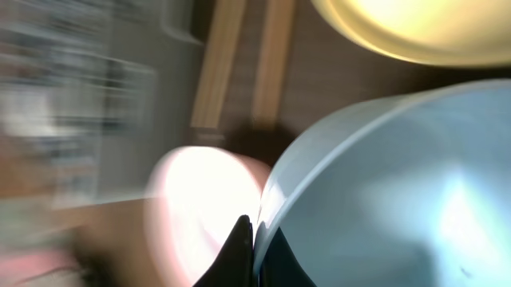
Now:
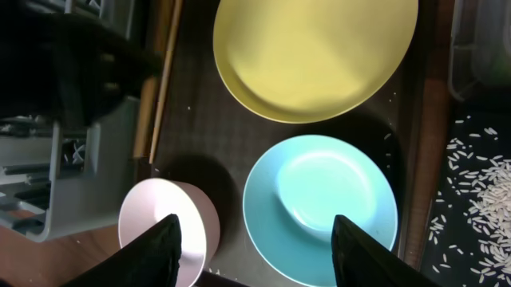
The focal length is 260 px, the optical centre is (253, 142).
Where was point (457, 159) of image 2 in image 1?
out of view
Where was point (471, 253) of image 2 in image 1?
out of view
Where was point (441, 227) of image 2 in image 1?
out of view
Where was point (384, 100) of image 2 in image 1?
out of view
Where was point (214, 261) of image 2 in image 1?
hidden
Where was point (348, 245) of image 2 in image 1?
on the gripper
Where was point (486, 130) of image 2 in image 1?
out of view
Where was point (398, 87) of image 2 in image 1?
out of view
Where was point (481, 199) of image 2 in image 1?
out of view
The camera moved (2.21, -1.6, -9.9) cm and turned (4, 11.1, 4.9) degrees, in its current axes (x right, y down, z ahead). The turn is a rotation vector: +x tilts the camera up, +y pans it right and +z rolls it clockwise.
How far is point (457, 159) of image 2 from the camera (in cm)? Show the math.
Same point in image 1: out of view, so can't triangulate
Depth by eye ≈ 20.2 cm
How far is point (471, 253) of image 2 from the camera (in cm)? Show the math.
Same point in image 1: out of view, so can't triangulate
Depth by eye ≈ 19.8 cm
